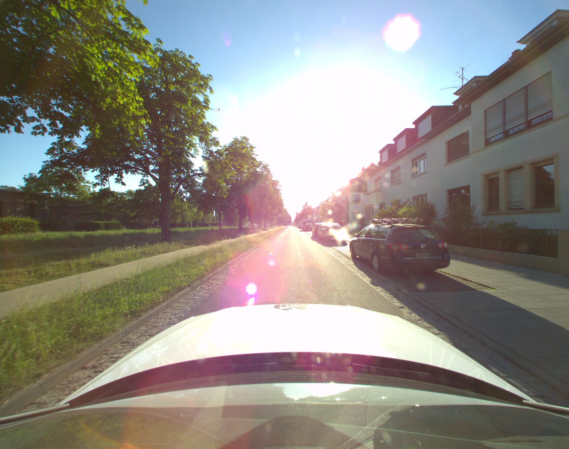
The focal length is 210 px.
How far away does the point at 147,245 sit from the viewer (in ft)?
40.1

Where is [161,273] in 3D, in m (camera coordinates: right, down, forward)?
(-3.51, 1.36, 5.87)

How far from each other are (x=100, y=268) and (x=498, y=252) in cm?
1327

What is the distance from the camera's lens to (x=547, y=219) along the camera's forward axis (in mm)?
7494

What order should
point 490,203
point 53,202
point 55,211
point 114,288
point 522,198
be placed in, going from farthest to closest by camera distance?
point 55,211
point 53,202
point 490,203
point 522,198
point 114,288

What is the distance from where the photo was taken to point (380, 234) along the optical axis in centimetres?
650

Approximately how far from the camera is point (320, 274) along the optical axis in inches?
251

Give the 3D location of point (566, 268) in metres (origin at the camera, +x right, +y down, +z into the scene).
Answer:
(7.08, 1.13, 5.42)

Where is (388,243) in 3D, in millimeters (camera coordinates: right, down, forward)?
(2793, 547, 5939)

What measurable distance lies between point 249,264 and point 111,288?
169 inches

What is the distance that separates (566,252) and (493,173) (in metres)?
5.41

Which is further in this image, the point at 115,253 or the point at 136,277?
the point at 115,253

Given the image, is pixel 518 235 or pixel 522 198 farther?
pixel 522 198

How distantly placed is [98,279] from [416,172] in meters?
22.2

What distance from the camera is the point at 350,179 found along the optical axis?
39851 millimetres

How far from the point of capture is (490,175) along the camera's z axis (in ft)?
32.0

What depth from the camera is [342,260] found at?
8.71 meters

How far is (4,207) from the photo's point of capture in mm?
34421

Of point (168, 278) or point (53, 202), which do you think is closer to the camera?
point (168, 278)

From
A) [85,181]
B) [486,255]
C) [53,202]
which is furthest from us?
[53,202]

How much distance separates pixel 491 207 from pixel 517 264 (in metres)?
4.19

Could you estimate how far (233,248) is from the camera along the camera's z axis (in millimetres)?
11518

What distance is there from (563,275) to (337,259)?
20.2 ft
